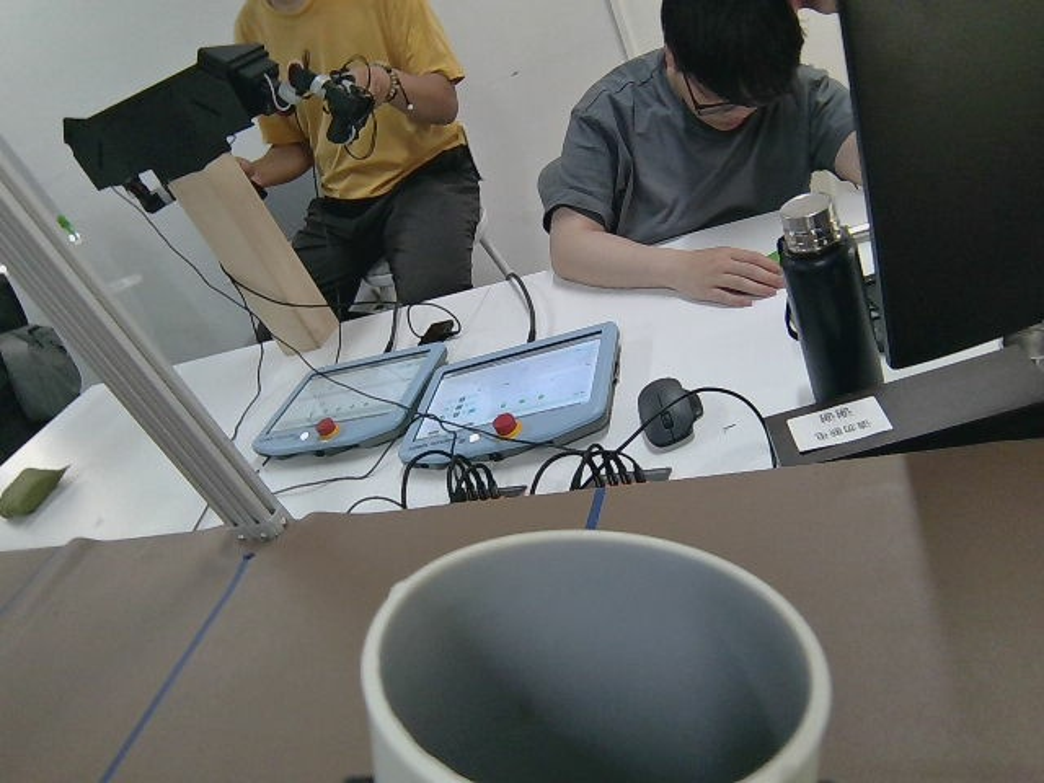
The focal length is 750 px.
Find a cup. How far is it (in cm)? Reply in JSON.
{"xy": [552, 656], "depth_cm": 17.5}
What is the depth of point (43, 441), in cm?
173.2
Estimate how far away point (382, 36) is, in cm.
170.4
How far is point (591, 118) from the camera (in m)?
1.226
